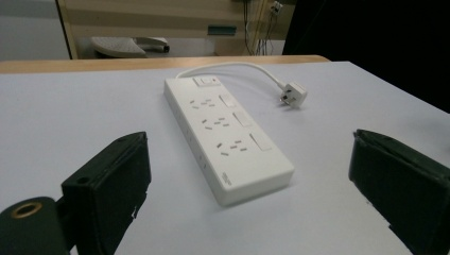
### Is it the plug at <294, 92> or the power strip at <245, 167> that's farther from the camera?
plug

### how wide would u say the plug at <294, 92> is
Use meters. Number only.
0.038

